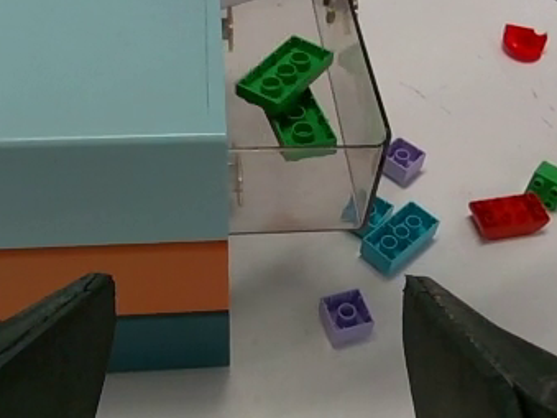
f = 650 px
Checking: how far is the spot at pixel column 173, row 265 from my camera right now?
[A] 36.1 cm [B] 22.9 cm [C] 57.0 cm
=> A
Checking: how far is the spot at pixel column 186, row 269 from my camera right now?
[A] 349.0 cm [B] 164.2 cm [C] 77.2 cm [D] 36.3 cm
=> D
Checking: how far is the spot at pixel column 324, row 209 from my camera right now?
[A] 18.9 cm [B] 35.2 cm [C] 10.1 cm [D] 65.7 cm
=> B
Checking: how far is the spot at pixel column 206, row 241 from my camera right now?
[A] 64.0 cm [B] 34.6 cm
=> B
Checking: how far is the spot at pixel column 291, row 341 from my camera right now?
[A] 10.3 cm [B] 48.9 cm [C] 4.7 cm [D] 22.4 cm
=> B
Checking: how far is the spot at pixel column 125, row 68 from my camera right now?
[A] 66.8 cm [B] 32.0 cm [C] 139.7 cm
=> B
